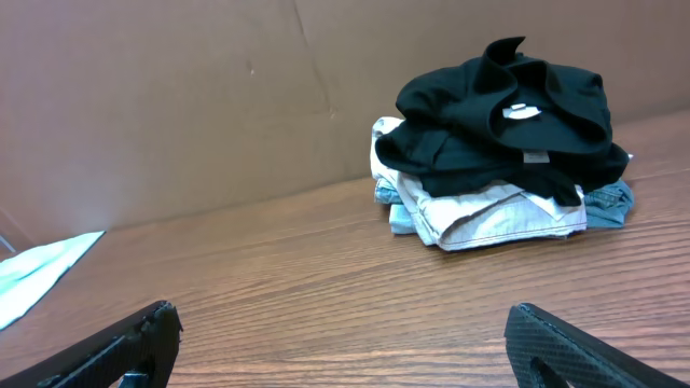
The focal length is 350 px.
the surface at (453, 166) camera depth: 14.0 inches.
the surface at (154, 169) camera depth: 26.9 inches.
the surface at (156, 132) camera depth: 25.2 inches.
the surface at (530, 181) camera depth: 13.6 inches.
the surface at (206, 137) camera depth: 25.0 inches.
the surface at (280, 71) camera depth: 22.1 inches.
